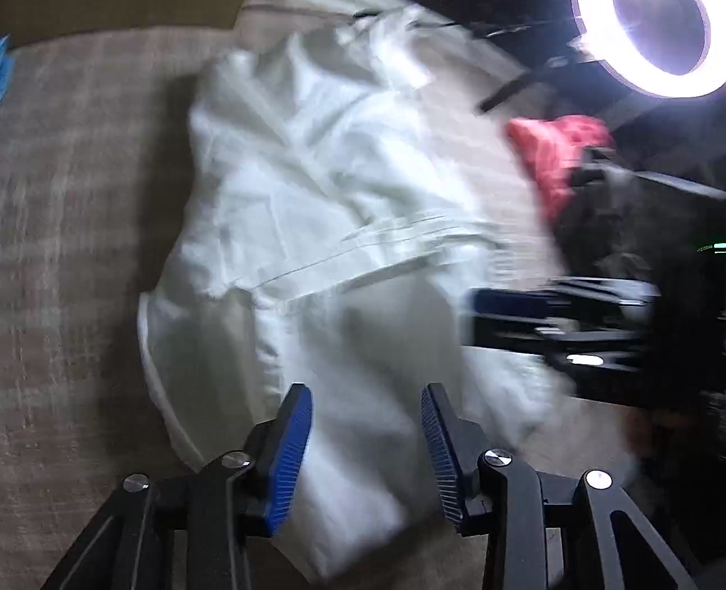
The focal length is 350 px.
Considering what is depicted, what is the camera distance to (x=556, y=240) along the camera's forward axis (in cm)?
37.2

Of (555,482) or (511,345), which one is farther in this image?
(511,345)

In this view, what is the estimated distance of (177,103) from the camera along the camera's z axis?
0.601 ft

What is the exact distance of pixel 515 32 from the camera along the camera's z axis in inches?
15.96

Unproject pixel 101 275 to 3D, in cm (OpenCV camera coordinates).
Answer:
(-13.5, -1.1, 14.2)

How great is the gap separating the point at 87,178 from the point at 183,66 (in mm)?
115

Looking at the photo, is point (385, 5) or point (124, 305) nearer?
point (124, 305)

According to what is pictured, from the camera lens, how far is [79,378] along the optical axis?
124mm

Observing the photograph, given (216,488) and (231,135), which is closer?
(216,488)

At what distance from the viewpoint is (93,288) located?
0.138m

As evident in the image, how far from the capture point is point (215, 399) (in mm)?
122

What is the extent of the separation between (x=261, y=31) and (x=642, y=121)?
88.9cm

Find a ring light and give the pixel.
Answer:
(654, 15)

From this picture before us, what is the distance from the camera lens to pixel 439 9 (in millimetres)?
373

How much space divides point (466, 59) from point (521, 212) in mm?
260

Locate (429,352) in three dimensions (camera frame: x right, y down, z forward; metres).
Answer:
(0.029, 0.025, 0.149)

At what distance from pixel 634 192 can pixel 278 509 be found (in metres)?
0.464

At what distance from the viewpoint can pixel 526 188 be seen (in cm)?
36.5
